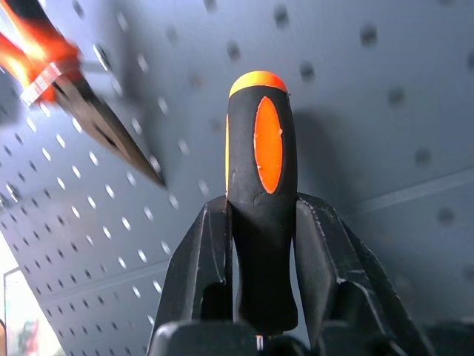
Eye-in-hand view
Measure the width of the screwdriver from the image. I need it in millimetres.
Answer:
21
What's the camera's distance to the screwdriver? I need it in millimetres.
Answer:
87
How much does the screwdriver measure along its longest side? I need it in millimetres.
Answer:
80
